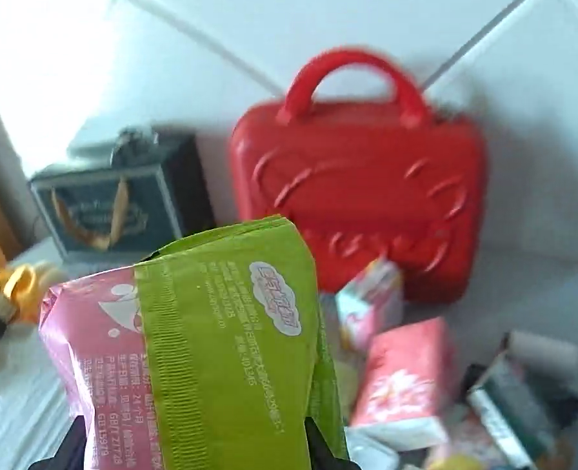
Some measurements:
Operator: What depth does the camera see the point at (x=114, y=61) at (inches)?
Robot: 21.5 inches
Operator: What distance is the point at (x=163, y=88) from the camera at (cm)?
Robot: 56.6 centimeters
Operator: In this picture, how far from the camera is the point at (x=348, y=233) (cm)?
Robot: 44.4 centimeters
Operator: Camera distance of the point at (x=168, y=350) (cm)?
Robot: 9.4 centimeters
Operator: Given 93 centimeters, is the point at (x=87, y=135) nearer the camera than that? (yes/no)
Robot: yes
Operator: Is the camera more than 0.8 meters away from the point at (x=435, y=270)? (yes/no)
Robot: no
